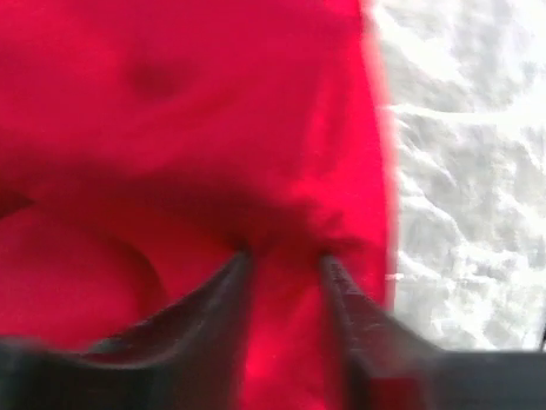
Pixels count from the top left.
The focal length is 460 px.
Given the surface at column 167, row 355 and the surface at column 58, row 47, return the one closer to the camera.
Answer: surface at column 167, row 355
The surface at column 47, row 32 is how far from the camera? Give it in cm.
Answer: 14.6
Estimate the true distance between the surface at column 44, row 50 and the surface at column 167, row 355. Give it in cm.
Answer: 11.7
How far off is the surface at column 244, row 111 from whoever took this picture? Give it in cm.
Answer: 16.1
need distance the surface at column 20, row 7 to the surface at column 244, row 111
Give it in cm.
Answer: 7.4
